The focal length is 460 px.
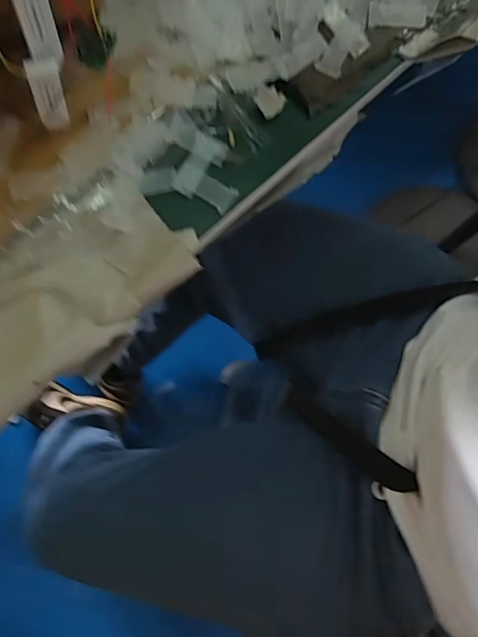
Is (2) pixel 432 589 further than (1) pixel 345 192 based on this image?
No

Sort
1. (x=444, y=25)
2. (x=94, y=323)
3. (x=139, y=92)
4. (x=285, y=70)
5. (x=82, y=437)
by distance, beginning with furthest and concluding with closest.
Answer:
(x=82, y=437), (x=444, y=25), (x=285, y=70), (x=139, y=92), (x=94, y=323)

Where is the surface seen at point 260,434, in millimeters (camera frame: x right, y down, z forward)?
(18, 130, 523)

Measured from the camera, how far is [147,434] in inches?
38.38

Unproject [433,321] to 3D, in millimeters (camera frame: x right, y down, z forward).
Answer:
(169, 4, 453)

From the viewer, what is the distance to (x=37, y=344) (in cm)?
29.6

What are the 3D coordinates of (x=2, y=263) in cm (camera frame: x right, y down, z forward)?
(-16.9, -3.8, 30.7)

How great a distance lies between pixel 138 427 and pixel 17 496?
0.42 meters

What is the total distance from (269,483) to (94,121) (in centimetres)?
38.5

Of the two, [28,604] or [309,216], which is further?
[28,604]

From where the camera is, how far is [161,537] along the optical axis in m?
0.45

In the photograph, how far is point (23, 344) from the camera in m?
0.29

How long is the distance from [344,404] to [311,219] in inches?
9.98

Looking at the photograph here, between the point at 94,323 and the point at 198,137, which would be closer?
the point at 94,323

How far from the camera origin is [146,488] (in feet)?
1.57

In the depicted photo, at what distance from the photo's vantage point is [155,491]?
1.572 feet

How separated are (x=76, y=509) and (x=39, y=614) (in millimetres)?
833

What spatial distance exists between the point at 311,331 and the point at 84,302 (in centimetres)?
30.0

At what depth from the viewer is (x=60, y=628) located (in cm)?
103.8

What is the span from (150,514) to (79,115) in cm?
37.7

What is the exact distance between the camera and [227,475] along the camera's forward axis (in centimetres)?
49.8

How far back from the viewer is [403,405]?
1.410 ft

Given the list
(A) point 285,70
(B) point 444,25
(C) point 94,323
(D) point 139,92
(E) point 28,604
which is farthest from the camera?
(E) point 28,604
